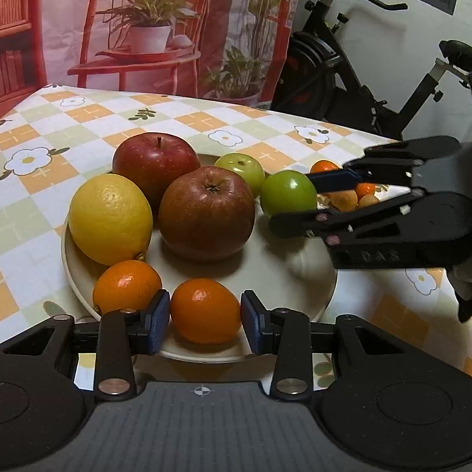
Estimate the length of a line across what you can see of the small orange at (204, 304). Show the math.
Actual span ≈ 3.4 cm
Edge pixels: (204, 278), (206, 344)
Apparent span = √((206 − 204)² + (344 − 278)²) = 66 px
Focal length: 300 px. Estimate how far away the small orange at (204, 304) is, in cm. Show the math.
Depth = focal length × actual span / apparent span = 300 × 3.4 / 66 = 15.5 cm
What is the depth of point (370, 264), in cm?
14.2
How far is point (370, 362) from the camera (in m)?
0.06
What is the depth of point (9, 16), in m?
0.43
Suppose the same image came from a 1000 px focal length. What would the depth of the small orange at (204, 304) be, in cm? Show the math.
Depth = focal length × actual span / apparent span = 1000 × 3.4 / 66 = 51.5 cm
